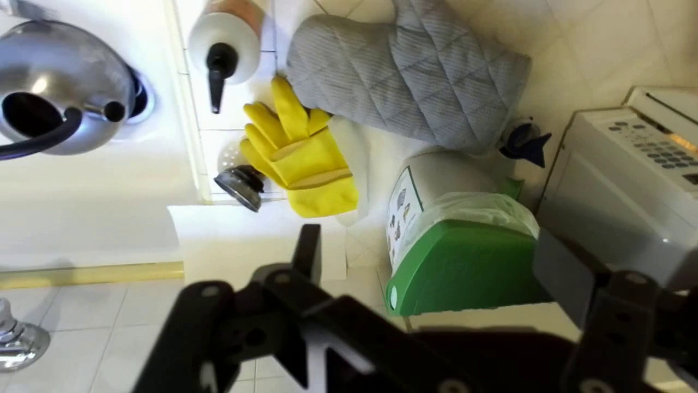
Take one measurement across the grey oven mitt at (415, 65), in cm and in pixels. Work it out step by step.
Actual span ≈ 31.2 cm
Endpoints: (296, 31), (520, 96)
Span in pixels = √((520 − 296)² + (96 − 31)²) = 233 px
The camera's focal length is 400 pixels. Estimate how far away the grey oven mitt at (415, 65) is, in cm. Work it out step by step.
Distance = focal length × actual span ÷ span in pixels = 400 × 31.2 ÷ 233 = 53.6 cm
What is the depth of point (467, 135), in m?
0.580
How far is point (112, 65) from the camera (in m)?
0.609
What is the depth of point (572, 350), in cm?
8.0
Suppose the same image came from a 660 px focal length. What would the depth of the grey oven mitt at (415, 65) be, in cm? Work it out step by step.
Distance = focal length × actual span ÷ span in pixels = 660 × 31.2 ÷ 233 = 88.4 cm
